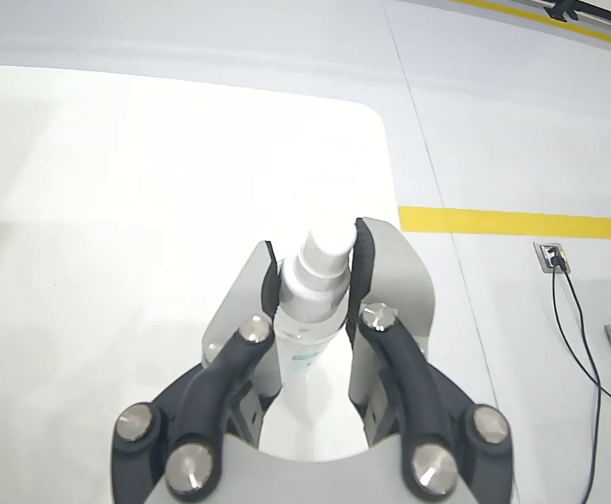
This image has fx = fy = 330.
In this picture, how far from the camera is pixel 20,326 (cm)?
Roughly 21.0 centimeters

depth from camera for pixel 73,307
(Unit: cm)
Roughly 21.8 centimeters

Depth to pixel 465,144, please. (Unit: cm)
Roughly 128.6 centimeters

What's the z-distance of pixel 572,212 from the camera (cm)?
Roughly 117.8 centimeters

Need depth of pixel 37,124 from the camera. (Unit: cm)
Roughly 26.9 centimeters

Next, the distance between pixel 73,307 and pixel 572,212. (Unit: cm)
Roughly 153.7 centimeters

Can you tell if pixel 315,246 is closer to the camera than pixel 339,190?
Yes

